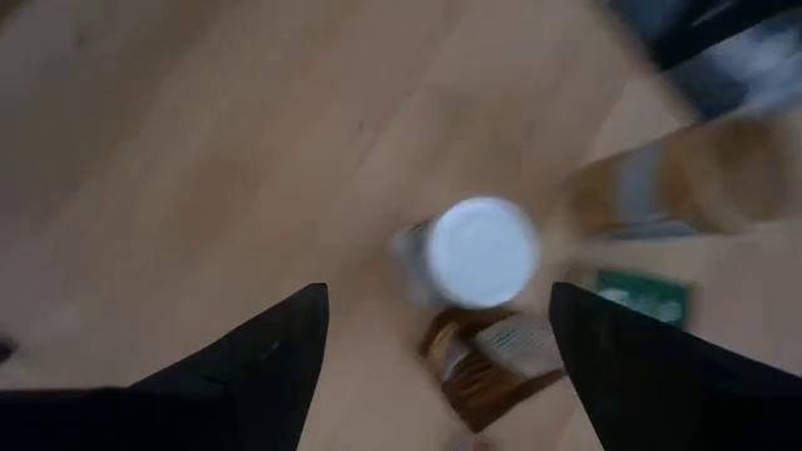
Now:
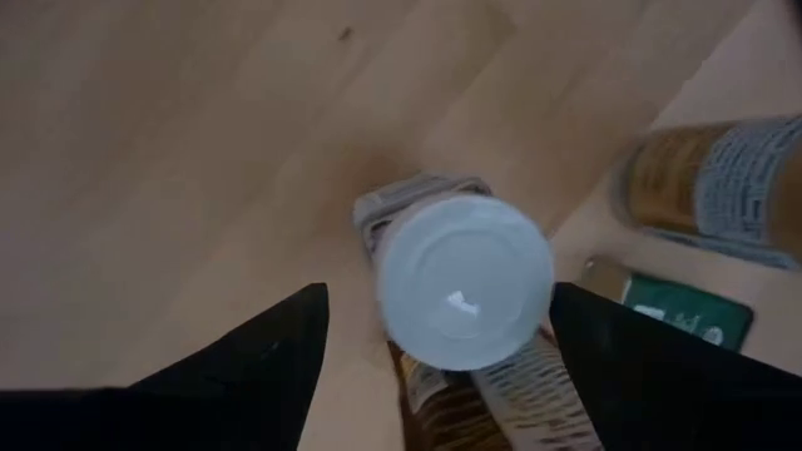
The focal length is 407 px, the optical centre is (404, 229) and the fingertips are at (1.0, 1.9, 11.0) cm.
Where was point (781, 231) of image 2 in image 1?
[672, 205]
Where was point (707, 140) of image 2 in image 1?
[618, 162]
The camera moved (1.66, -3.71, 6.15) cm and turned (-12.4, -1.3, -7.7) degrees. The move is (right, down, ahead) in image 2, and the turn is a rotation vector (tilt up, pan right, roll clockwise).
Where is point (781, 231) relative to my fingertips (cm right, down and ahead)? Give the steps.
Same point in image 1: (672, 205)
Lens distortion: small
Corrected for the turn = (672, 205) rotated by (12.4, 1.3, 7.7) degrees = (700, 152)
Disparity in x = 700 - 781 = -81 px
Pixels from centre = 700 - 404 = 296 px
Depth = (focal length * move right - pixels from centre * move ahead) / disparity = (407 * 1.66 - 296 * 6.15) / (-81) = (675.62 - 1820.4) / (-81) = -1144.78 / (-81) = 14.1 cm
Right of the camera = (x - centre x) * depth / focal length = (781 - 404) * 14.1 / 407 = 13.1 cm
Down from the camera = (y - centre y) * depth / focal length = (231 - 229) * 14.1 / 407 = 0.1 cm
Offset = (right, down, depth) - fingertips = (13.1, 0.1, 14.1) - (1.0, 1.9, 11.0) = (12.1, -1.8, 3.1) cm
Between the fingers? no
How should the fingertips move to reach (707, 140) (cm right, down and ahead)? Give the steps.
Same point in image 1: (618, 162)
Lens distortion: small
Corrected for the turn = (618, 162) rotated by (12.4, 1.3, 7.7) degrees = (656, 98)
Disparity in x = 656 - 707 = -51 px
Pixels from centre = 656 - 404 = 252 px
Depth = (focal length * move right - pixels from centre * move ahead) / disparity = (407 * 1.66 - 252 * 6.15) / (-51) = (675.62 - 1549.8) / (-51) = -874.18 / (-51) = 17.1 cm
Right of the camera ≈ 12.9 cm
Down from the camera ≈ -3.8 cm
Offset = (right, down, depth) - fingertips = (12.9, -3.8, 17.1) - (1.0, 1.9, 11.0) = (11.9, -5.7, 6.1) cm
Between the fingers? no
